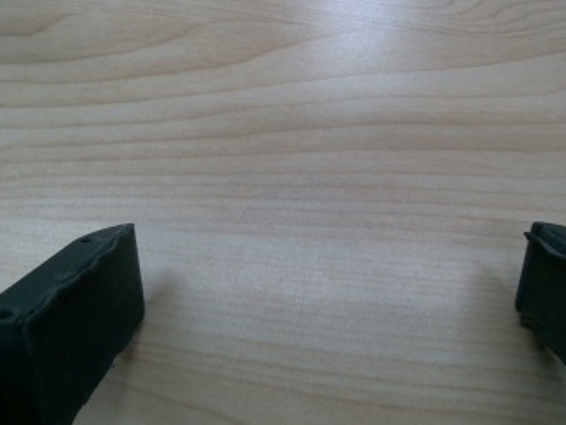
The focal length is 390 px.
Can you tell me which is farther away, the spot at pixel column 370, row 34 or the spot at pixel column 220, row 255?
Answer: the spot at pixel column 370, row 34
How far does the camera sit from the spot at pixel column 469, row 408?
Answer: 84 mm
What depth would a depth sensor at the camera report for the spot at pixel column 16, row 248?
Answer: 106 mm
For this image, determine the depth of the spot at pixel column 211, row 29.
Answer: 143 mm
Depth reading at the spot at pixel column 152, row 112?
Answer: 126 mm
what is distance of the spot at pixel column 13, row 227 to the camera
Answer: 109 mm
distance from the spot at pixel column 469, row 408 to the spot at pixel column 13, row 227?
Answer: 126 mm
